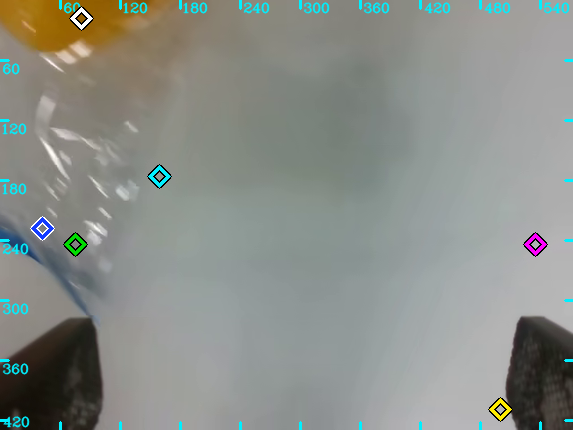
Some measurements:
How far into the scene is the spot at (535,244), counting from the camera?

Depth: 26.2 centimeters.

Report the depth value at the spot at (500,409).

It's about 28.1 centimeters away.

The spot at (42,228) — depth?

Close to 31.3 centimeters.

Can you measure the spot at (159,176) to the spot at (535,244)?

Best guess: 19.3 centimeters.

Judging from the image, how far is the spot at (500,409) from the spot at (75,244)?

~24.6 centimeters

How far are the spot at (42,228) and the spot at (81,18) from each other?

11.8 centimeters

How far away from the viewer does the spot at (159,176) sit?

Roughly 29.3 centimeters.

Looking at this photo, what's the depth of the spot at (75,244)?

Its depth is about 31.2 centimeters.

